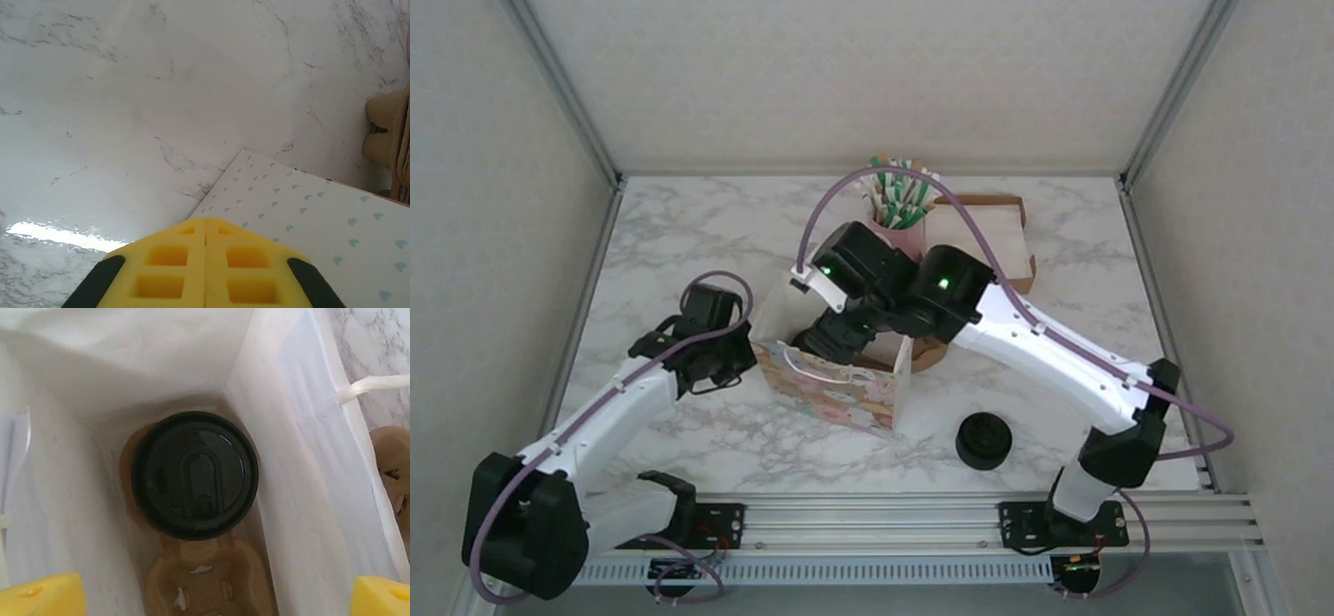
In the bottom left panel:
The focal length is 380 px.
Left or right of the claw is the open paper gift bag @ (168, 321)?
left
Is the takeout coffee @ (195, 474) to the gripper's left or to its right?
left
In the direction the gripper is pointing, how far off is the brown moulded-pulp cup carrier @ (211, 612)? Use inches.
approx. 7.0 inches
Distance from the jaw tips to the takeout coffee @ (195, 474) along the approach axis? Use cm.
approx. 14.5 centimetres
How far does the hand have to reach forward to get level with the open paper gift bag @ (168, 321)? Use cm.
approx. 10.7 centimetres
